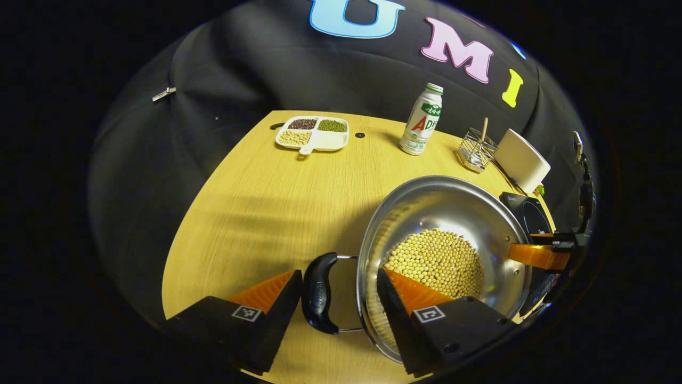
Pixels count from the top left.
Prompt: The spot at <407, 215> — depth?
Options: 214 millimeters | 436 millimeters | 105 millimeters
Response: 214 millimeters

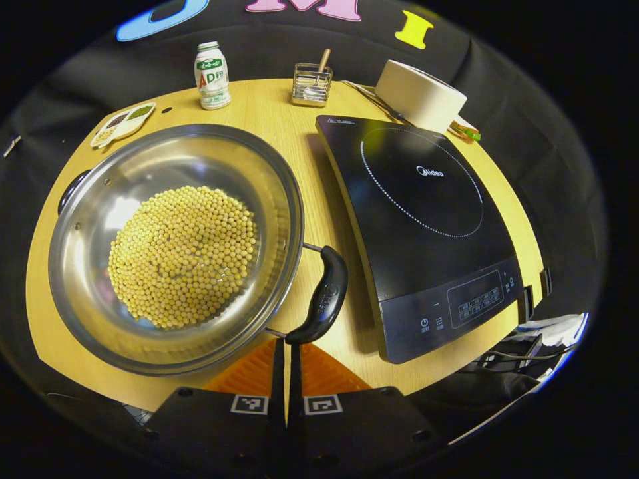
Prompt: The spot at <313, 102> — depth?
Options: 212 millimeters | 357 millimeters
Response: 357 millimeters

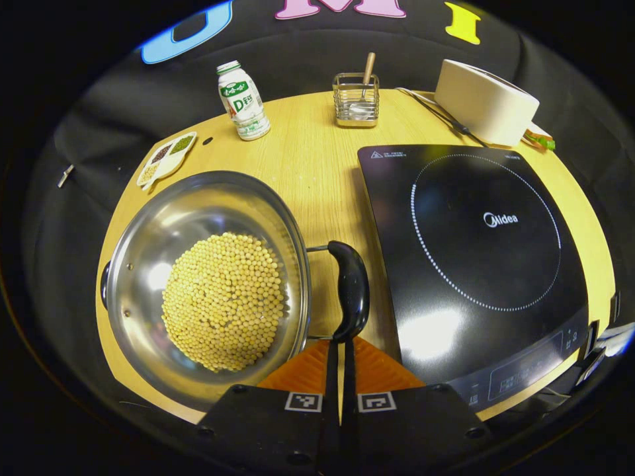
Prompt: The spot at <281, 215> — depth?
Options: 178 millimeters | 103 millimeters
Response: 178 millimeters

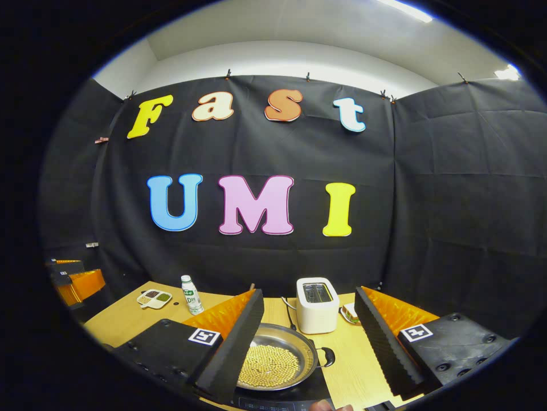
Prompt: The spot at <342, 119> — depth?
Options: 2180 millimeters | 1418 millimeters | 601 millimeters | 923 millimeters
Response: 923 millimeters

